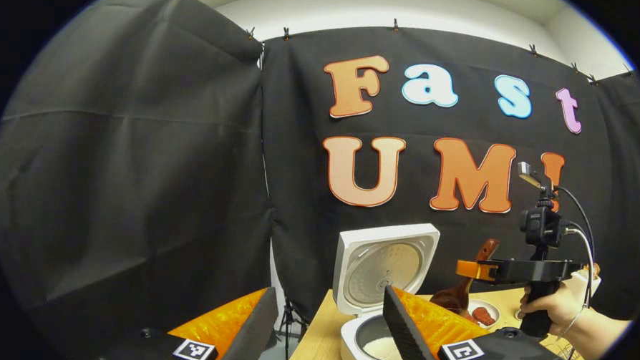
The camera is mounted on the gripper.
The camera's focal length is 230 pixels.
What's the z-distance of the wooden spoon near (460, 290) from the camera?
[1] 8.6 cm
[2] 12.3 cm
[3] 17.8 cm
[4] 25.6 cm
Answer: [4]
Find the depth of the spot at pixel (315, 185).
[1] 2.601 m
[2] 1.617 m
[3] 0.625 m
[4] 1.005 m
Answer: [4]
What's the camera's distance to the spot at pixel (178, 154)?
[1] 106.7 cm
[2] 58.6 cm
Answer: [2]
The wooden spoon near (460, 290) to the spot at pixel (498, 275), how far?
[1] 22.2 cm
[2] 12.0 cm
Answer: [2]
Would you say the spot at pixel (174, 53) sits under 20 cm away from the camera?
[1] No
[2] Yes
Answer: [1]
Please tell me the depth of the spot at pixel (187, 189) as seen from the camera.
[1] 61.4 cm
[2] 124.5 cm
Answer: [1]
